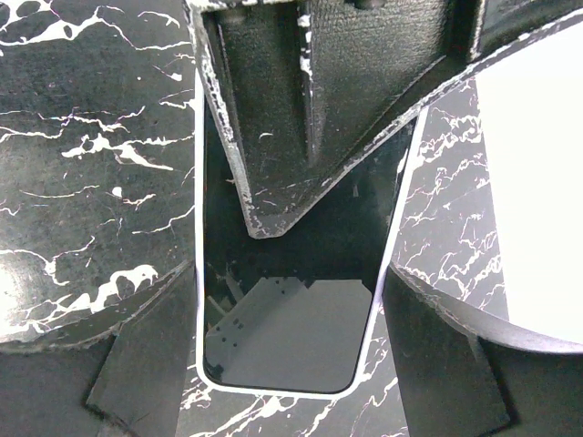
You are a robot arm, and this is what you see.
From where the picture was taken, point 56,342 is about 0.069 metres away.
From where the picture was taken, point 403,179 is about 0.125 metres away.
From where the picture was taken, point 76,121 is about 0.212 metres away.
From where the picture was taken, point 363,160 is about 0.123 metres away.
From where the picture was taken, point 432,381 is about 0.092 metres away.
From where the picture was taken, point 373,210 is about 0.130 metres away.
